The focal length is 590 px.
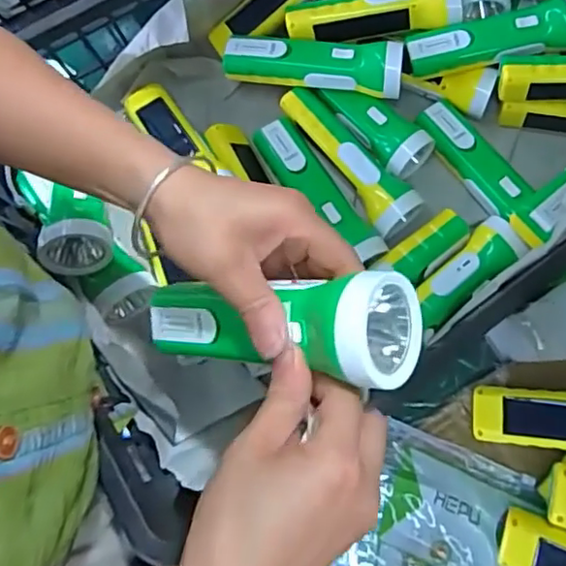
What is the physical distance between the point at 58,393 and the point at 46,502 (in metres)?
0.045

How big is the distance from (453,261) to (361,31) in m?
0.234

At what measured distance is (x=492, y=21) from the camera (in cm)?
49.3

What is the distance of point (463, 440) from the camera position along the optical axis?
51.7cm

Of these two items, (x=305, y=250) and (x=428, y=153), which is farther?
(x=428, y=153)

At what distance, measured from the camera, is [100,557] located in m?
0.459

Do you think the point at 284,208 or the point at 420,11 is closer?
the point at 284,208

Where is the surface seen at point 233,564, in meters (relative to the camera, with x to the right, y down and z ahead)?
(-0.016, 0.101, 0.252)

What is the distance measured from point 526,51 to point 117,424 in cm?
45.4

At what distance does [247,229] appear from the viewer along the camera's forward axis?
0.968 ft

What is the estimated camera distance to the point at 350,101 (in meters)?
0.536

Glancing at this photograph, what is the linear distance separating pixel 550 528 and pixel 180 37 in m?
0.493

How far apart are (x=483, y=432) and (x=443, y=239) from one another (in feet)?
0.516

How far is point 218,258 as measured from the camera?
0.967ft

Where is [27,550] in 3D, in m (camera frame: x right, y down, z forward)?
(-0.094, 0.097, 0.267)

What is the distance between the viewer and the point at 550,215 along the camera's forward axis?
17.12 inches

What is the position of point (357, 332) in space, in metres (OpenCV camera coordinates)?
(0.036, 0.021, 0.283)

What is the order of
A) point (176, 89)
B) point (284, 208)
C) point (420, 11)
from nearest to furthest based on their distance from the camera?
point (284, 208) < point (420, 11) < point (176, 89)

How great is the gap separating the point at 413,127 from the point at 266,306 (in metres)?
0.302

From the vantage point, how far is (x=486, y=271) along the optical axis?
0.476m

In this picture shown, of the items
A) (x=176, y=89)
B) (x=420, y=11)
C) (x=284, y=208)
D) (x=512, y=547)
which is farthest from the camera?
(x=176, y=89)

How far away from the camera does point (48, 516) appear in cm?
28.6

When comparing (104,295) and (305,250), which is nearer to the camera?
(305,250)
